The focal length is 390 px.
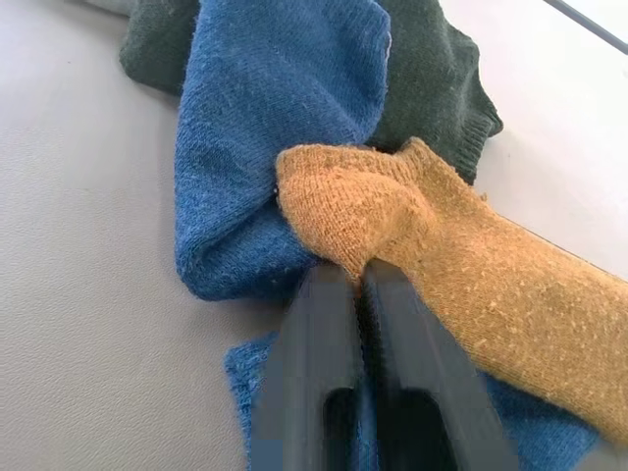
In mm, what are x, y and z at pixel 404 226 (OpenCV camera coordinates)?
(25, -3, 110)

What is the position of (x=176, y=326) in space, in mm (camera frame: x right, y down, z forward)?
(-36, 23, 98)

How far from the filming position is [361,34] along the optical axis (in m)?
0.136

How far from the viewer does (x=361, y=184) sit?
0.331 ft

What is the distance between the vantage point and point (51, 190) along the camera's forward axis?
4.12 inches

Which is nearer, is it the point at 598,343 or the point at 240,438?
the point at 240,438

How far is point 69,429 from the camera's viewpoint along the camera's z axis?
3.17 inches

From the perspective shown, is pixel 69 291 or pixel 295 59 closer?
pixel 69 291

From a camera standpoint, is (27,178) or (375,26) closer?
(27,178)

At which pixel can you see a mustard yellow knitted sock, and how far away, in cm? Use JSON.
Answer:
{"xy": [470, 266], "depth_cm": 11.4}

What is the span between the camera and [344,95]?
137 mm

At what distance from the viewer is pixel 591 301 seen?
0.120 meters

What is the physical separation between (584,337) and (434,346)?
0.264ft

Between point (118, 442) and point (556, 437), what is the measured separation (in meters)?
0.115

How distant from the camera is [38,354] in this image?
0.085 meters

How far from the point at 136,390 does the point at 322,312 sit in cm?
5.2

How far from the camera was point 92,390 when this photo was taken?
86 millimetres

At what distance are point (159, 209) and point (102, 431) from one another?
5.8cm
